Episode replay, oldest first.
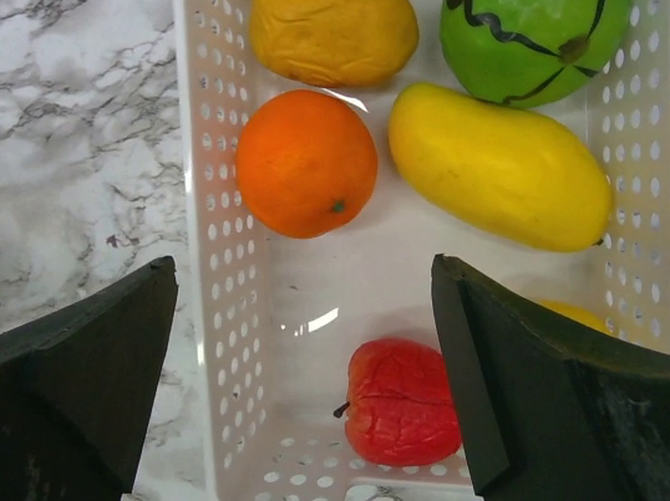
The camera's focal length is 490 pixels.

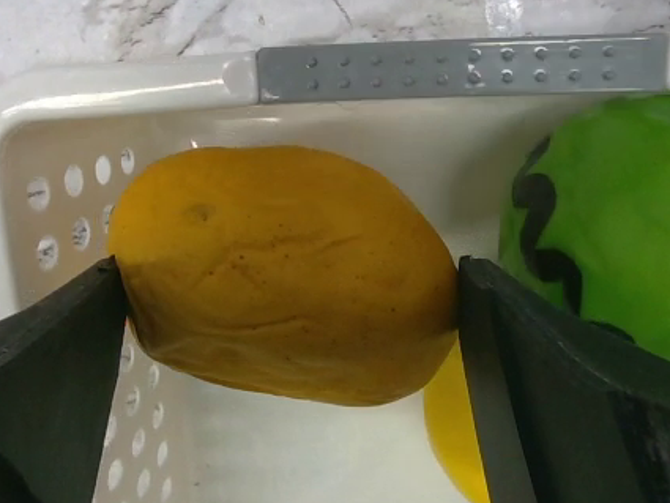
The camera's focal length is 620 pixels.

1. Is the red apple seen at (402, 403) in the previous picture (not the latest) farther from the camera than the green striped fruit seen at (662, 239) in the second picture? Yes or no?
Yes
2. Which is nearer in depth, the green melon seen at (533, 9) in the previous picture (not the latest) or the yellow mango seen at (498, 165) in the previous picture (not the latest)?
The green melon
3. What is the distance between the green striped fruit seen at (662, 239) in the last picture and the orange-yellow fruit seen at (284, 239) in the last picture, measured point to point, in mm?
79 millimetres
